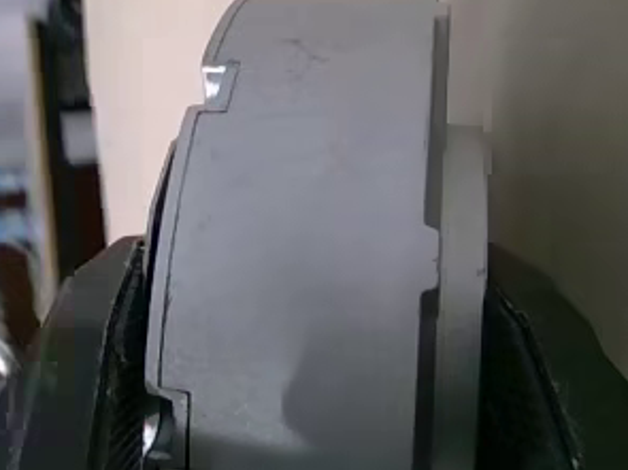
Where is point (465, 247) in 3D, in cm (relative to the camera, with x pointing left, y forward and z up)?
(-1.4, 8.2, -0.1)

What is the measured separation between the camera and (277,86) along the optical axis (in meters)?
0.086

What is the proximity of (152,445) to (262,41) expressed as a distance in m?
0.044

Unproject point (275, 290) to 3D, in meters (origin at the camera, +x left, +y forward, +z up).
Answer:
(0.004, 0.076, -0.005)

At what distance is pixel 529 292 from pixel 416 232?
0.52 inches

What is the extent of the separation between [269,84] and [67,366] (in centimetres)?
3.5

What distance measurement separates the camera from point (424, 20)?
0.091 m

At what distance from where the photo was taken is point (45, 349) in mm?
73

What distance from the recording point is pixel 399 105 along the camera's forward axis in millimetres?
83

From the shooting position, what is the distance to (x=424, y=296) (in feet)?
0.249

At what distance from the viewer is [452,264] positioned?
8.1 cm

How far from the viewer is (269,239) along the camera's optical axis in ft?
0.254

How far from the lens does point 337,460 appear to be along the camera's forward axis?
7.5 centimetres

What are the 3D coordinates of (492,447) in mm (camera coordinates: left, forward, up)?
(-16, 83, -19)

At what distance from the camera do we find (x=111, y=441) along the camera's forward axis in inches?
2.68
